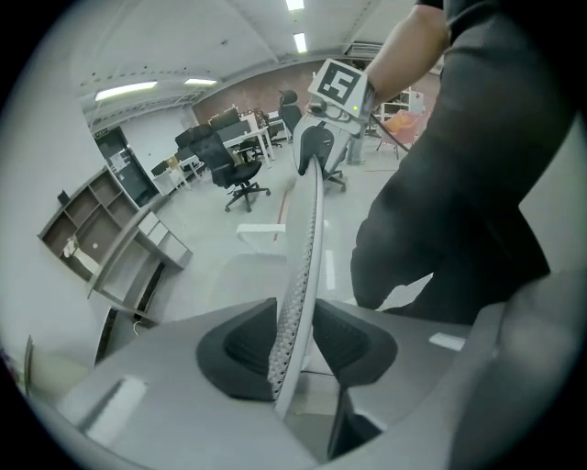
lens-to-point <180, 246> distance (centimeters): 108.9
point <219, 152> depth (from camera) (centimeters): 129.1
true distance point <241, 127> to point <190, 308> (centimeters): 244.4
